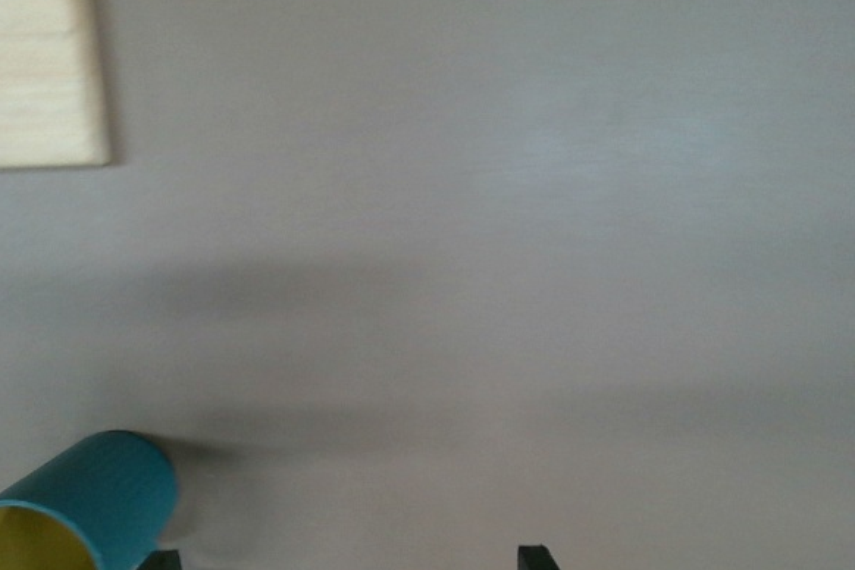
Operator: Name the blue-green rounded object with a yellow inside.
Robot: A cup
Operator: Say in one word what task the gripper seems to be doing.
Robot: Unclear
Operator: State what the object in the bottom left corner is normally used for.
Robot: It is normally used for holding drinks.
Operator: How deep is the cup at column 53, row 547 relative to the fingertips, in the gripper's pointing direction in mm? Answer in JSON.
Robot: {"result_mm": 148}
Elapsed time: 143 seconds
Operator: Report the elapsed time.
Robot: The elapsed time is 143 seconds.
